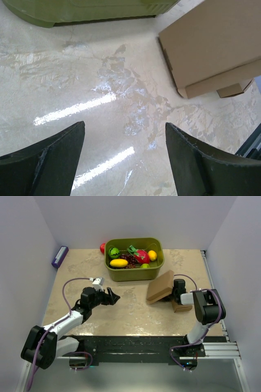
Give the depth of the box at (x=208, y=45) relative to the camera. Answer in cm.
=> 28.3
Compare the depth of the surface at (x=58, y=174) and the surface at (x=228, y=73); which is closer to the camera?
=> surface at (x=58, y=174)
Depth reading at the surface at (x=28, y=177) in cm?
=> 6.7
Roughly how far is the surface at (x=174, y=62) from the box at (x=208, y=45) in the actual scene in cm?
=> 7.4
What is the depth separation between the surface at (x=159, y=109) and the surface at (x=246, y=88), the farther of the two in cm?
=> 8.9
